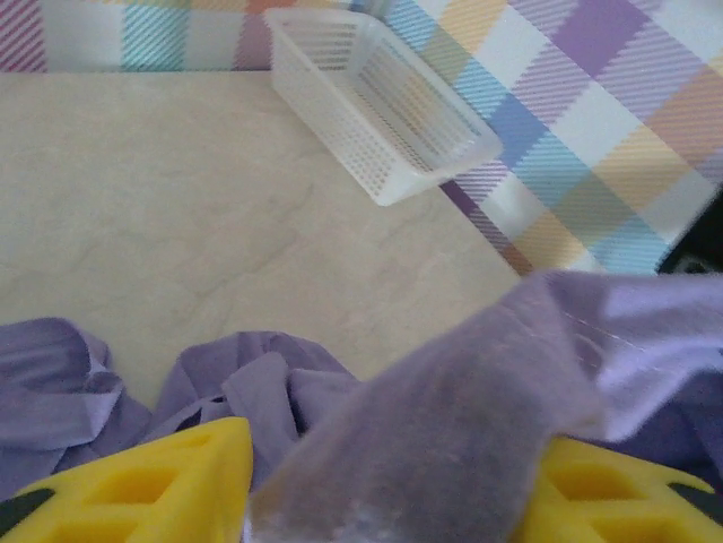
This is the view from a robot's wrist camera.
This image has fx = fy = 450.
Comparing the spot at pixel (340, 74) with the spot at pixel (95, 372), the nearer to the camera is the spot at pixel (95, 372).
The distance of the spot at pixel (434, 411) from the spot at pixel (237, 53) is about 74.5 cm.
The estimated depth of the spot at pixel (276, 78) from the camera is 67.4 cm.
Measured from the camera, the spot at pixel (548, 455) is 7.2 cm away.
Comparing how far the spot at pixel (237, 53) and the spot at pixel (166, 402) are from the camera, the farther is the spot at pixel (237, 53).
